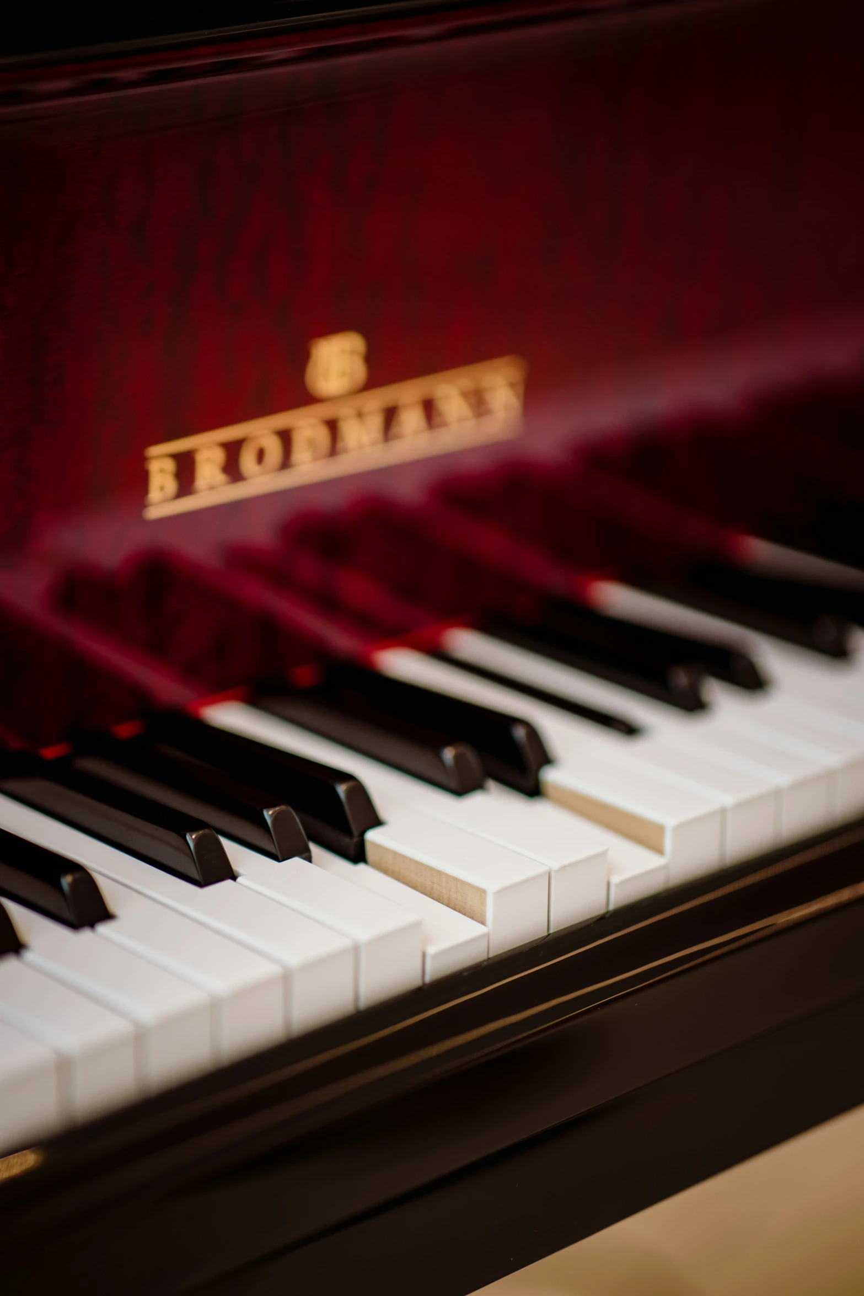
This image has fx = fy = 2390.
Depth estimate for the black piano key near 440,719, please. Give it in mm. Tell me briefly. Roughly 729 mm from the viewpoint.
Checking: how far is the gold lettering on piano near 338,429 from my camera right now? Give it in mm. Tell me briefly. The depth is 756 mm.
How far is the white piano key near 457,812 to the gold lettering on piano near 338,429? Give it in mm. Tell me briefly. I get 143 mm.
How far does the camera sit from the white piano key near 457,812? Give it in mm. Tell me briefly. Estimated at 681 mm.
